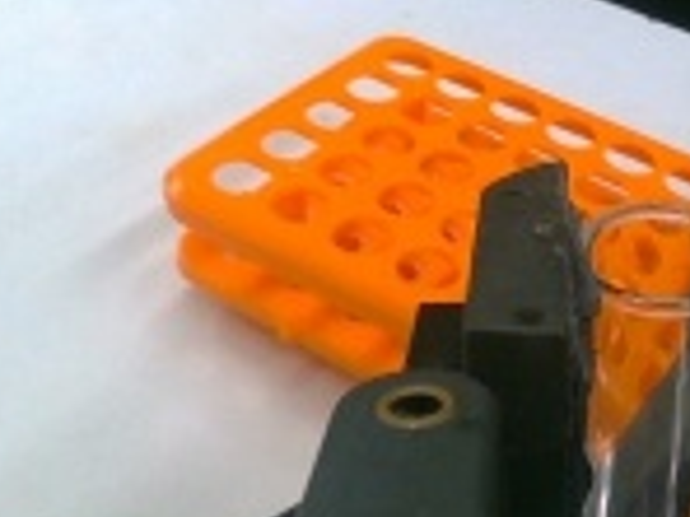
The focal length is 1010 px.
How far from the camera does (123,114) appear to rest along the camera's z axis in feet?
1.378

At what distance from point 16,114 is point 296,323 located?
0.173 meters

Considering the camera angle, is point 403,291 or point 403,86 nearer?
point 403,291

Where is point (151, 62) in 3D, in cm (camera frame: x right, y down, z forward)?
(-7.9, -8.4, 44.9)

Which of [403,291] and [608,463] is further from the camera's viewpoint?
[403,291]

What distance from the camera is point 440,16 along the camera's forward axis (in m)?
0.495

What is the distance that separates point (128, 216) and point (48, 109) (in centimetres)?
7.6

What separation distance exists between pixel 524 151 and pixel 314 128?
0.068 m

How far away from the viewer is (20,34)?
461 millimetres

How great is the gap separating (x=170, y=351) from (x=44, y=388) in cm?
3.6

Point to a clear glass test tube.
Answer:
(650,379)

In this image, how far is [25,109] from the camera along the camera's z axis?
418 mm

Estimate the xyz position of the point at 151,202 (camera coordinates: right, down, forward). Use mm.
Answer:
(-66, -20, 378)

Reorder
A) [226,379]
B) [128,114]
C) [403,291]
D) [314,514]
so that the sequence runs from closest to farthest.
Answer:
[314,514] < [403,291] < [226,379] < [128,114]

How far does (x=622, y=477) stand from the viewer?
86 mm

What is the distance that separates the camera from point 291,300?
309mm

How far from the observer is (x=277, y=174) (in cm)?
31.2

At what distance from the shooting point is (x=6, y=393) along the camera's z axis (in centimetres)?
30.9
